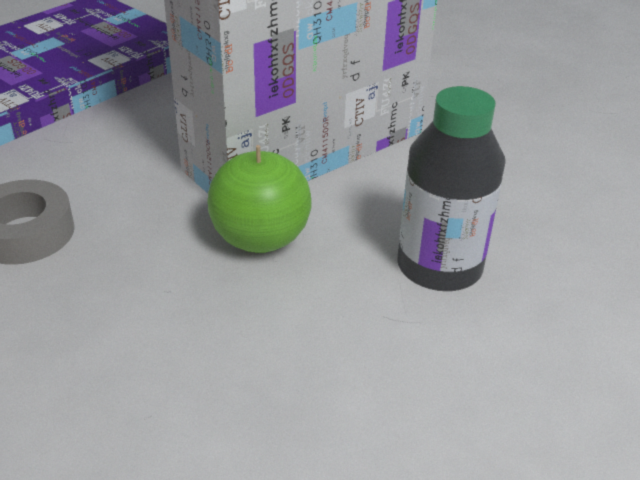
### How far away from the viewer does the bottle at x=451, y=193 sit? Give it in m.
Approximately 0.411 metres.

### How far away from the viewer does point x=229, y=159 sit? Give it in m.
Approximately 0.478 metres.

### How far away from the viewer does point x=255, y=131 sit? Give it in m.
Approximately 0.480 metres.

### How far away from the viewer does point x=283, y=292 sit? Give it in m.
Approximately 0.449 metres.

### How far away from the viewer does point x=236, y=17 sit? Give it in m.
Approximately 0.428 metres.

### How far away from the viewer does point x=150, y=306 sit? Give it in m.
Approximately 0.438 metres.

